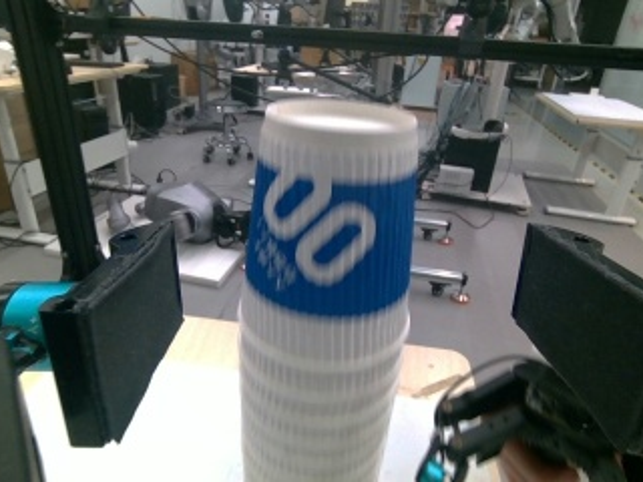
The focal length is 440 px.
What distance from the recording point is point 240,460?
0.423 m

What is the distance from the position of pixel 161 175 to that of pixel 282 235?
114.98 inches

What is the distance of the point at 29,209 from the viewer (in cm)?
194.1

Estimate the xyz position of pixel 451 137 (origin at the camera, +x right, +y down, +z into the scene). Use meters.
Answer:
(0.791, -0.636, 2.694)

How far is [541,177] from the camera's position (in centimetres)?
331.3

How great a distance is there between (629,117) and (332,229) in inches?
113.66

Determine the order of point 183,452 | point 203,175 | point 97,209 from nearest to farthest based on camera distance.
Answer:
point 183,452, point 97,209, point 203,175

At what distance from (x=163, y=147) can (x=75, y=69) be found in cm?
127.6

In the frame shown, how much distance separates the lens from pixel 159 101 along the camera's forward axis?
3.779 m

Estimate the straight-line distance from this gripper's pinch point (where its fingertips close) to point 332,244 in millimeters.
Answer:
36

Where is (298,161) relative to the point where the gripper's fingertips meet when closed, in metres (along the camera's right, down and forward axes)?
(-0.014, -0.033, 0.027)

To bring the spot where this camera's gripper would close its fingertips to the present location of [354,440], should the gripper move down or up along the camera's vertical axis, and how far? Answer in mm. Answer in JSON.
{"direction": "down", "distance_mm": 83}

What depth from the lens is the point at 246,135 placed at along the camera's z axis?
364.9cm

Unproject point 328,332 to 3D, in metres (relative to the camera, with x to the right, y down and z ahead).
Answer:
(0.002, 0.034, 0.162)

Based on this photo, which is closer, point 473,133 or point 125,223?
point 125,223

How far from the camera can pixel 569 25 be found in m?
2.093

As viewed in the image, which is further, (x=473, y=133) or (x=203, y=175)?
(x=203, y=175)

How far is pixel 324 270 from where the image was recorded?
0.503ft

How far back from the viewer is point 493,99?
274.1cm

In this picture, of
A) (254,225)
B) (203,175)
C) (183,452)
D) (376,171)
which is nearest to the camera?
(376,171)

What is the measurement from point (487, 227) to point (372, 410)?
2.453m

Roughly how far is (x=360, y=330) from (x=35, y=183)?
2210 millimetres

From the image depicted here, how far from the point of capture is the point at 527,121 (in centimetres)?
499.4

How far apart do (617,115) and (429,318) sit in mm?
1736

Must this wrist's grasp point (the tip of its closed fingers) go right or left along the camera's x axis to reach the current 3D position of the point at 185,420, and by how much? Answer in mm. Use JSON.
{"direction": "left", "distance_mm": 151}

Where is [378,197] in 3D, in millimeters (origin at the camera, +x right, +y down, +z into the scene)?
(19, -14, 146)

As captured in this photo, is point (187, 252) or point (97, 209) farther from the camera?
point (97, 209)
